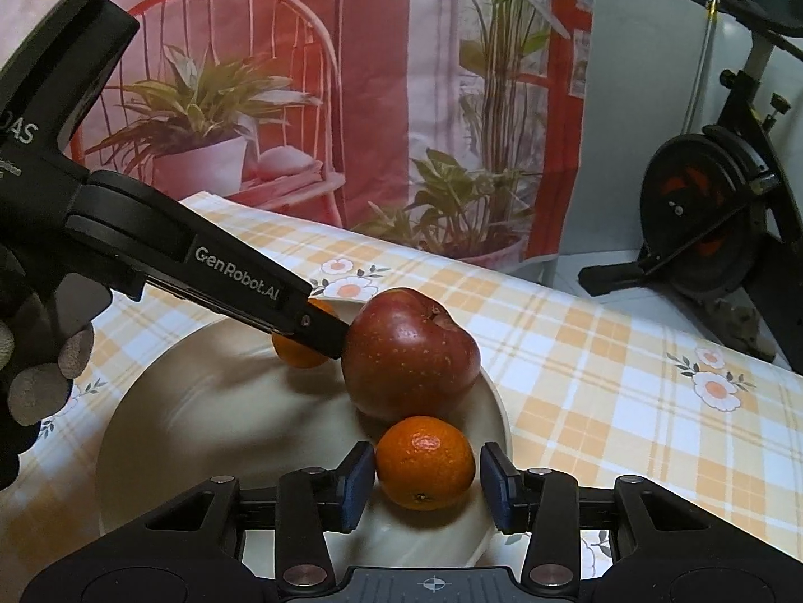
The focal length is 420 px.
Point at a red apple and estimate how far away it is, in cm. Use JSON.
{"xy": [409, 360], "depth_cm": 16.8}
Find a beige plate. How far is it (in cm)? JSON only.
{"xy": [219, 404], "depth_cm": 21.1}
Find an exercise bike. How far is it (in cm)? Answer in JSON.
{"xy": [711, 186], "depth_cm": 84.4}
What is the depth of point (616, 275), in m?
1.174
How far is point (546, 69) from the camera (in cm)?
62.1
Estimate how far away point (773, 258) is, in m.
0.740
